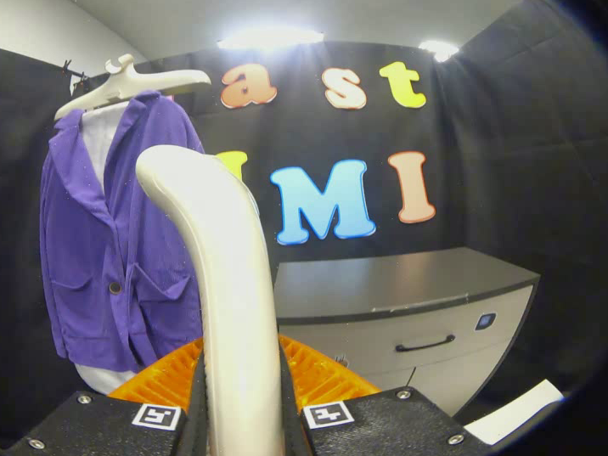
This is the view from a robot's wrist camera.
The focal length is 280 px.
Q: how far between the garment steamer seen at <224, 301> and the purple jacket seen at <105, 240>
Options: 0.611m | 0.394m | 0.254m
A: 0.394m
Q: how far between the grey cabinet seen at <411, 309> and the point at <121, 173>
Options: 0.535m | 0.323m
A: 0.535m
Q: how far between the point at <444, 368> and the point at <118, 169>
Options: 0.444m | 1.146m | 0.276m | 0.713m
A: 0.713m
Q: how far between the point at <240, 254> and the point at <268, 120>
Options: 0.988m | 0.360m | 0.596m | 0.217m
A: 0.988m
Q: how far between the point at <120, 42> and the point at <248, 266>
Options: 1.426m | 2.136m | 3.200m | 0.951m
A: 3.200m
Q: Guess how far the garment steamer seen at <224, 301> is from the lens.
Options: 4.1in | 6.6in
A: 4.1in
